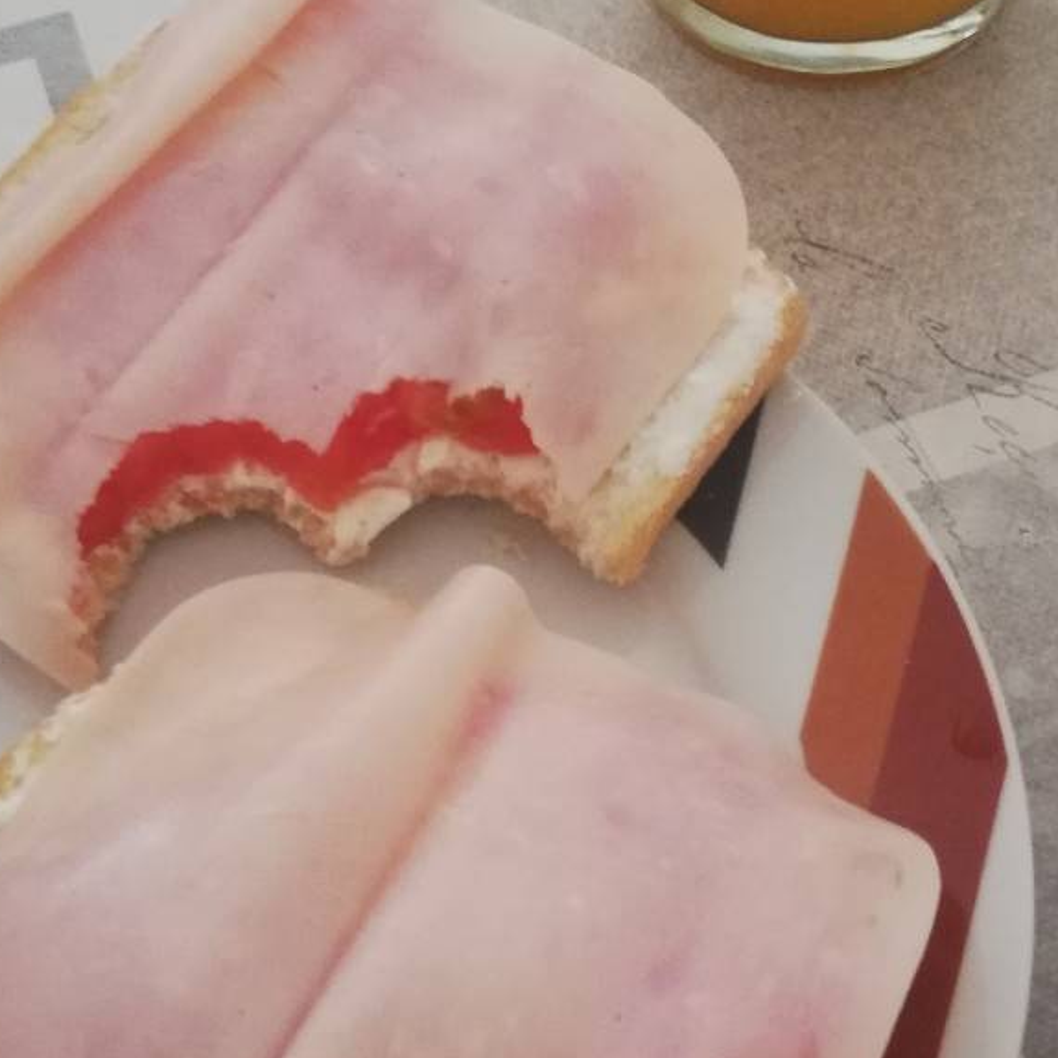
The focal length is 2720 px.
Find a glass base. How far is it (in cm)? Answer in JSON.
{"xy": [815, 50], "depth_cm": 39.8}
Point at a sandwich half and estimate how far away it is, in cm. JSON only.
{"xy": [306, 299], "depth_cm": 32.6}
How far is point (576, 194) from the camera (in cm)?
32.9
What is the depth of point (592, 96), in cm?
33.8
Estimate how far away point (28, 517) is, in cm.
31.9
